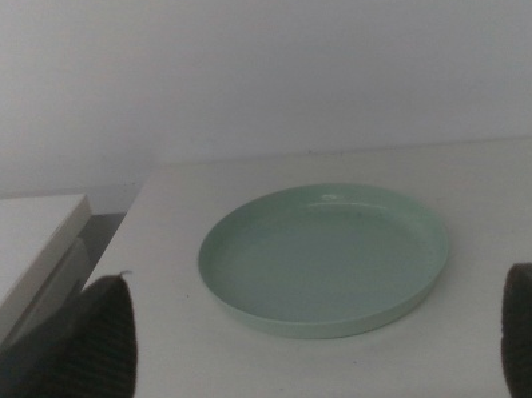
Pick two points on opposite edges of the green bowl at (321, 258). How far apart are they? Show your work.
True size ≈ 17.7 cm
Opposite edges: (198, 261), (444, 261)
Size in the image = 444 - 198 = 246 px
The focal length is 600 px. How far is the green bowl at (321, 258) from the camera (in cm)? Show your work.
Distance = focal length × true size / size in the image = 600 × 17.7 / 246 = 43.2 cm
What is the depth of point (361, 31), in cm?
58.4
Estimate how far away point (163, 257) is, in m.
0.49
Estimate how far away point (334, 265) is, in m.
0.45
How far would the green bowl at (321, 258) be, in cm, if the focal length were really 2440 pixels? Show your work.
Distance = focal length × true size / size in the image = 2440 × 17.7 / 246 = 175.6 cm
